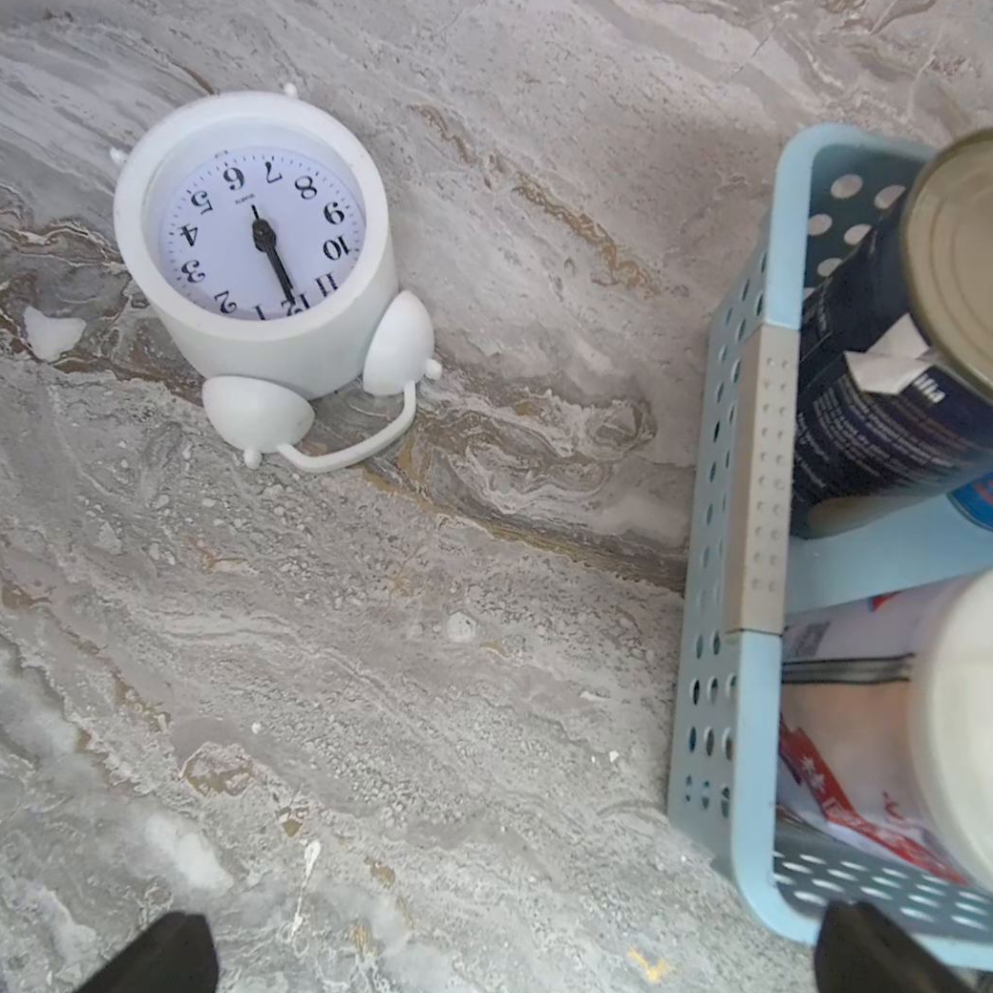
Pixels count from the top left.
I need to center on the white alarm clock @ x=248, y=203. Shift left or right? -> The white alarm clock @ x=248, y=203? left.
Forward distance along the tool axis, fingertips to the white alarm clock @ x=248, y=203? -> 18.7 cm from the fingertips.
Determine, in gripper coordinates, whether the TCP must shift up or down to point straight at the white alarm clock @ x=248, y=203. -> It's up in the gripper's frame.
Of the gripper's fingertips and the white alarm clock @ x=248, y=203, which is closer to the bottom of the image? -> The gripper's fingertips are nearer the bottom of the image than the white alarm clock @ x=248, y=203.
